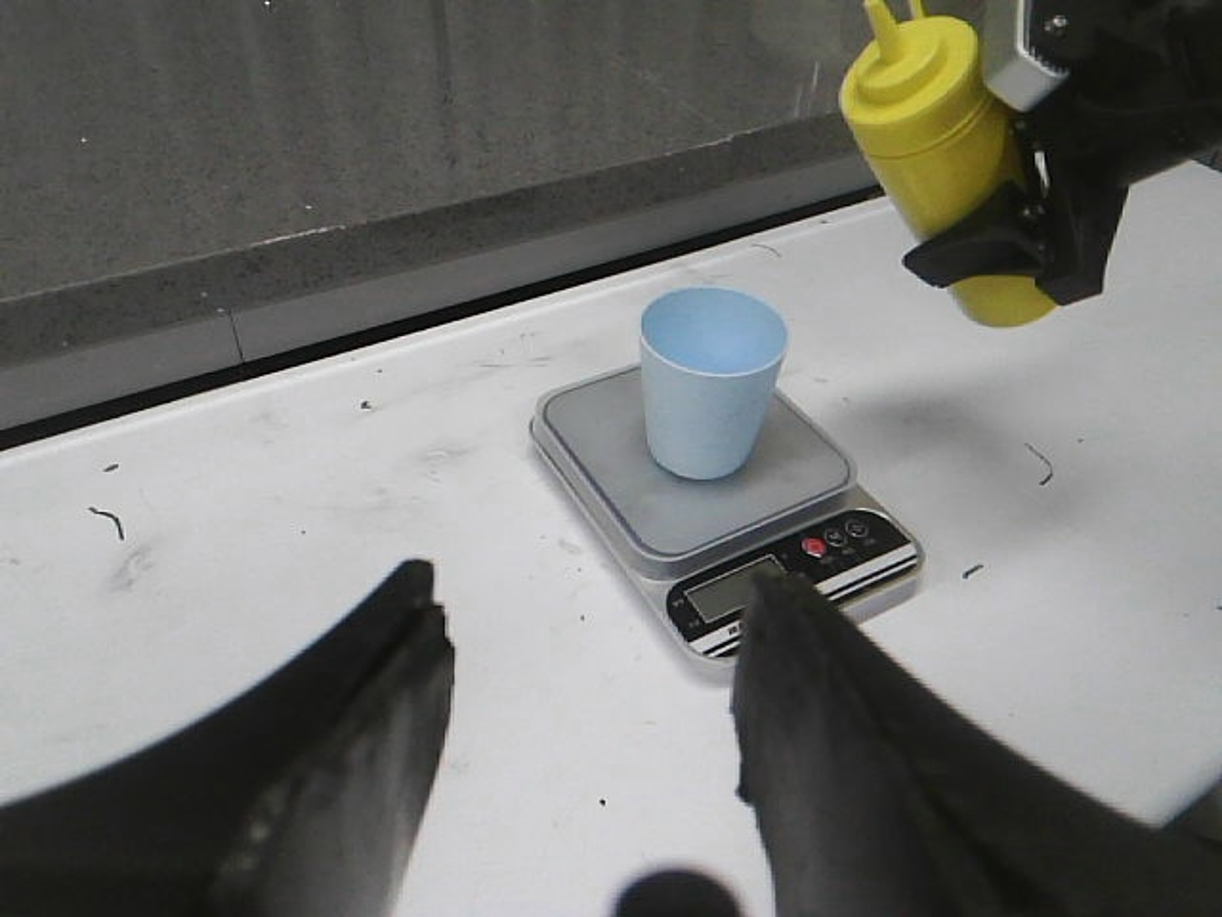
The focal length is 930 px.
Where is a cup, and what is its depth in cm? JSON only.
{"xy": [715, 342], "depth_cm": 50.7}
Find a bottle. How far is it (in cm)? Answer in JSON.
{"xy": [930, 132], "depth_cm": 38.3}
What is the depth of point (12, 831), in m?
0.06
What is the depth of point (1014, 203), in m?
0.39
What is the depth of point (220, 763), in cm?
7.1
